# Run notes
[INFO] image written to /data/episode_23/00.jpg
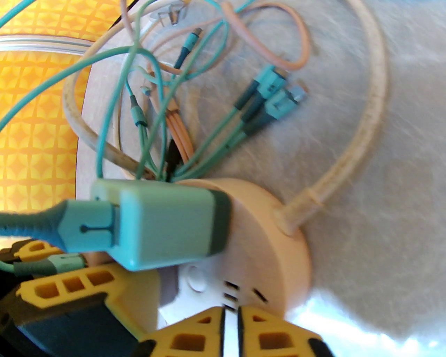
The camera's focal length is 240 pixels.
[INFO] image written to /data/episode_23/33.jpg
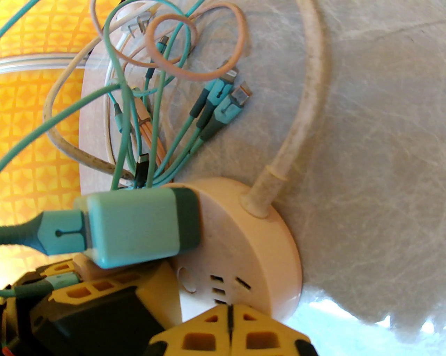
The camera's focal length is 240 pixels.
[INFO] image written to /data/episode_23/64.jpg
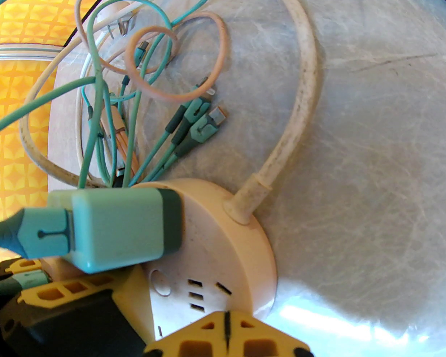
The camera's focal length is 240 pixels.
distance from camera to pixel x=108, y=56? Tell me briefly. The distance between the lens and pixel x=108, y=56 is 0.214m.
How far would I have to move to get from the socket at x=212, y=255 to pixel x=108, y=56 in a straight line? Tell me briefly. The distance from the socket at x=212, y=255 to pixel x=108, y=56 is 0.237m.
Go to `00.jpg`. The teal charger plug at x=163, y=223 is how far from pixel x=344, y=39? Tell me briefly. The actual distance between pixel x=344, y=39 and the teal charger plug at x=163, y=223 is close to 0.115m.
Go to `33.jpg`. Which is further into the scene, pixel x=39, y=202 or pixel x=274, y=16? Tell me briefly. Of the pair pixel x=39, y=202 and pixel x=274, y=16, the one farther out is pixel x=39, y=202.
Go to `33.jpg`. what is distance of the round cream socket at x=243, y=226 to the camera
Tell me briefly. The distance from the camera to the round cream socket at x=243, y=226 is 0.088m.
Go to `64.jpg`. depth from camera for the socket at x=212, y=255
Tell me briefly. Along the camera's viewing axis, the socket at x=212, y=255 is 0.092m out.
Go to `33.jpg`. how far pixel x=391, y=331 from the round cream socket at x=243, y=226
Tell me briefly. The distance separating pixel x=391, y=331 and the round cream socket at x=243, y=226 is roughly 0.085m.
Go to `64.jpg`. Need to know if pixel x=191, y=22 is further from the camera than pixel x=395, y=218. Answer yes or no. yes
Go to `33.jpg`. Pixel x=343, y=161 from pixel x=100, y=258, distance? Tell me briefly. In the real scene, pixel x=343, y=161 and pixel x=100, y=258 are separated by 0.099m, point to point.
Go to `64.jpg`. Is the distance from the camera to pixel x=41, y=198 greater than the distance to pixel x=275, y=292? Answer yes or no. yes
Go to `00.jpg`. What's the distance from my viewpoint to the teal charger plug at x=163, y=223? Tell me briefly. The teal charger plug at x=163, y=223 lies at roughly 0.069m from the camera.
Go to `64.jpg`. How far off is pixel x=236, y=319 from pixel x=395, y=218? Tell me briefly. From pixel x=395, y=218 to pixel x=236, y=319 it is 0.071m.
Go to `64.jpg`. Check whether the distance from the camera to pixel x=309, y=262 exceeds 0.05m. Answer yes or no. yes
